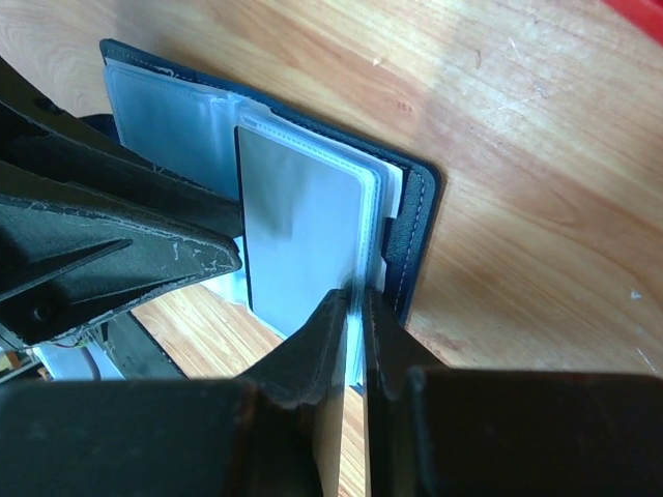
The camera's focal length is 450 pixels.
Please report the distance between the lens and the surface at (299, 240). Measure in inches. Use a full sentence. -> The surface at (299, 240) appears at a camera distance of 6.1 in.
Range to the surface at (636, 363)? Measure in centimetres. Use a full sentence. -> From the viewpoint of this photo, the surface at (636, 363) is 10.0 cm away.
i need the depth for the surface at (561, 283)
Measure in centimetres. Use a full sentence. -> The depth of the surface at (561, 283) is 10.5 cm.
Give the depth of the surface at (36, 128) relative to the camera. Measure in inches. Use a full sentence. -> From the viewpoint of this photo, the surface at (36, 128) is 6.0 in away.
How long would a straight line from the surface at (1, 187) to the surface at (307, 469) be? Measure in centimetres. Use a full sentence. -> The distance from the surface at (1, 187) to the surface at (307, 469) is 12.2 cm.
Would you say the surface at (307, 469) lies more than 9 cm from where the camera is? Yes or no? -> no
